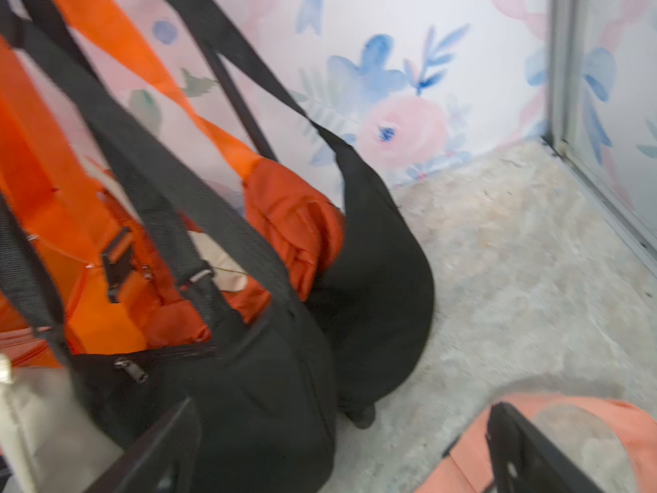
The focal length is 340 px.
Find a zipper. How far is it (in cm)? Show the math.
Pixel: (123, 362)
Opposite edges: (116, 358), (146, 380)
Size in the image = sqrt((146 - 116)^2 + (380 - 358)^2) = 37 px
Actual size: about 3.8 cm
Depth = focal length * actual size / size in the image = 340 * 3.8 / 37 = 34.9 cm
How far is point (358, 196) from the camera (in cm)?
34.9
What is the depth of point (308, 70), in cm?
47.6
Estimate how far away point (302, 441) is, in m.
0.286
